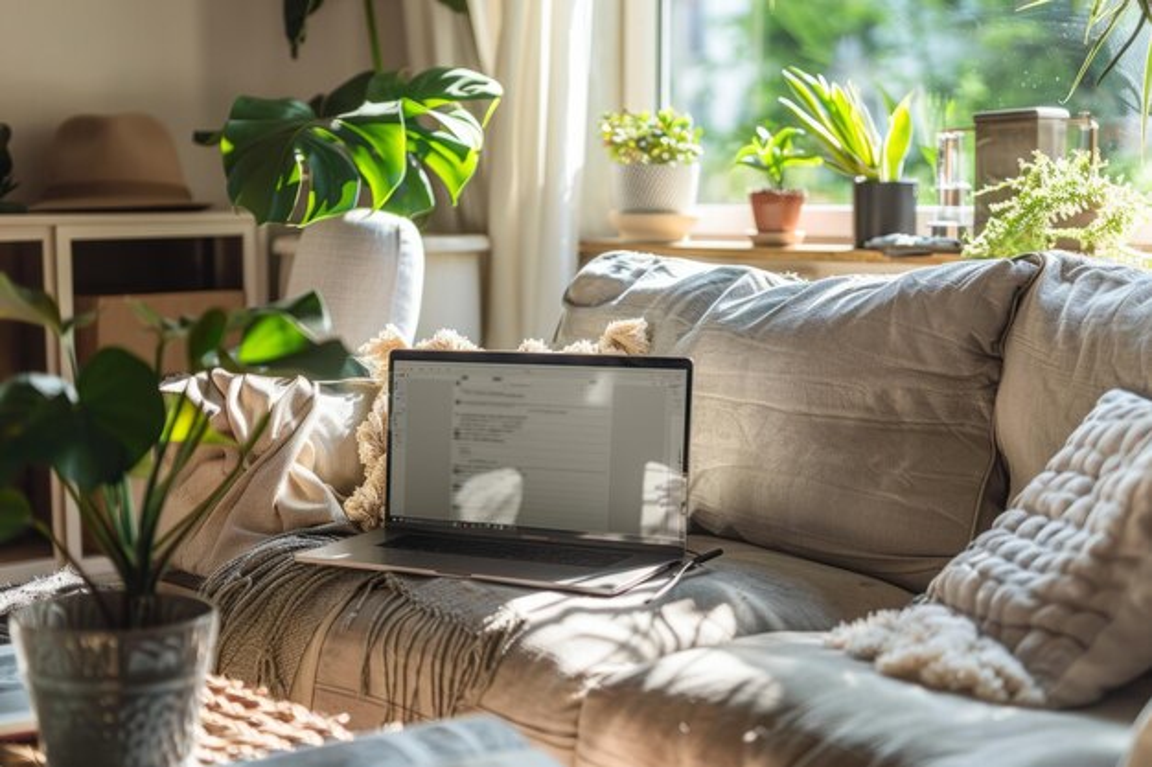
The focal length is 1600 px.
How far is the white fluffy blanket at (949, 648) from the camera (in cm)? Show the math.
Edge pixels: (826, 636), (1046, 698)
Real size ≈ 23.1 cm
Size in the image = √((1046 - 826)² + (698 - 636)²) = 229 px
Depth = focal length · real size / size in the image = 1600 · 23.1 / 229 = 161.4 cm
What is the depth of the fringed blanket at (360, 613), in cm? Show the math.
Edge pixels: (208, 578), (488, 685)
Real size ≈ 37.0 cm
Size in the image = √((488 - 208)² + (685 - 578)²) = 300 px
Depth = focal length · real size / size in the image = 1600 · 37.0 / 300 = 197.3 cm
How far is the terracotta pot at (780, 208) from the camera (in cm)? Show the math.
Edge pixels: (749, 203), (804, 203)
Real size ≈ 11.1 cm
Size in the image = 804 - 749 = 55 px
Depth = focal length · real size / size in the image = 1600 · 11.1 / 55 = 322.9 cm
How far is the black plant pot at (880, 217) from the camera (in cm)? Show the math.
Edge pixels: (862, 180), (862, 248)
Real size ≈ 12.7 cm
Size in the image = 248 - 180 = 68 px
Depth = focal length · real size / size in the image = 1600 · 12.7 / 68 = 298.8 cm
